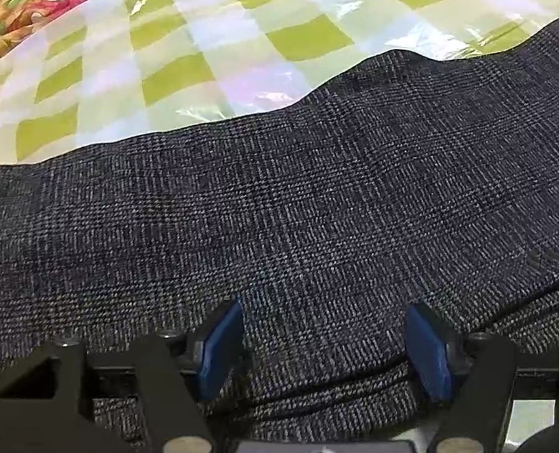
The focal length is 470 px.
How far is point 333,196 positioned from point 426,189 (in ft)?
0.151

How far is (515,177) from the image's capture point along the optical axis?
21.1 centimetres

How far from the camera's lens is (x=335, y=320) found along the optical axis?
18.1 cm

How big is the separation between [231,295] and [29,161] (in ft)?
0.680

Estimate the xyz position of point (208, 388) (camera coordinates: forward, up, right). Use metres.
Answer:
(0.098, -0.036, -0.016)

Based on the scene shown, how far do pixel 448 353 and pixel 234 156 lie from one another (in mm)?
162

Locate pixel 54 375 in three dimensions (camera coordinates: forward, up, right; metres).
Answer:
(0.086, -0.032, -0.048)

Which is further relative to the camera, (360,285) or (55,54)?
(55,54)

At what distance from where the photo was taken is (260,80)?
1.036 feet

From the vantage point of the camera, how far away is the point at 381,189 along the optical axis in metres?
0.221

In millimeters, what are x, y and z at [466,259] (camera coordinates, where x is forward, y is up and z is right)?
(188, -15, 80)

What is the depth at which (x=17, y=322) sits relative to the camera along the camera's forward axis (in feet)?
0.581

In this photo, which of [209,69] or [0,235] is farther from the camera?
[209,69]

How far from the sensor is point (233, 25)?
382mm

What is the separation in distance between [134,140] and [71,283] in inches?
3.32

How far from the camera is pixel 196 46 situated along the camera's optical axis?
368 millimetres

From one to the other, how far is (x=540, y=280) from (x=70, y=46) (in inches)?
19.76

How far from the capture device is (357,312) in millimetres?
182

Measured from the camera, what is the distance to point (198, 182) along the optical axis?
224mm

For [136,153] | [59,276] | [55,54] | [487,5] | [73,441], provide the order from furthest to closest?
1. [55,54]
2. [487,5]
3. [136,153]
4. [59,276]
5. [73,441]

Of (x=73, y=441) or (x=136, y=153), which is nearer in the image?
(x=73, y=441)

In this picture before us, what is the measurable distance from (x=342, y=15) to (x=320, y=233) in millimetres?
235

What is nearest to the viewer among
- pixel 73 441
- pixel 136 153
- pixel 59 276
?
pixel 73 441
